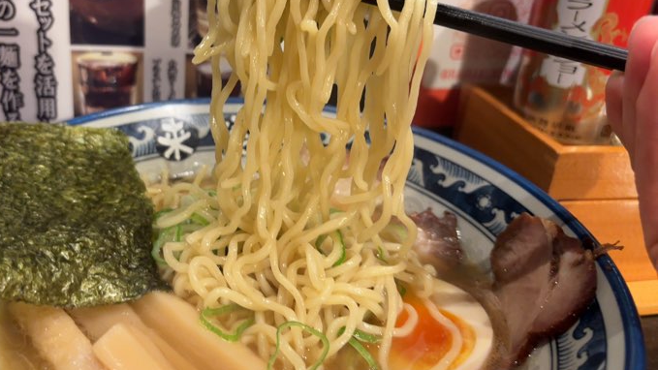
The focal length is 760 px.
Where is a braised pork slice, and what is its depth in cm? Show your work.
Pixel: (540, 282)
Edge pixels: (518, 363), (546, 220)
Size in the image = √((546 − 518)² + (363 − 220)²) = 146 px
Actual size ≈ 5.2 cm
Distance from the camera = focal length × actual size / size in the image = 760 × 5.2 / 146 = 27.1 cm
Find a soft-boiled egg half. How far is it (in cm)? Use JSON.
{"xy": [441, 339], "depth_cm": 27.1}
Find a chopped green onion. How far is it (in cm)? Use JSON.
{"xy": [277, 353], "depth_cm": 25.5}
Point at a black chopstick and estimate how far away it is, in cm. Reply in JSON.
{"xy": [511, 32], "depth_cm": 23.4}
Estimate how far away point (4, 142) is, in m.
0.29
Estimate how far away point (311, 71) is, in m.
0.26
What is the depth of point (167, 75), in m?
0.36
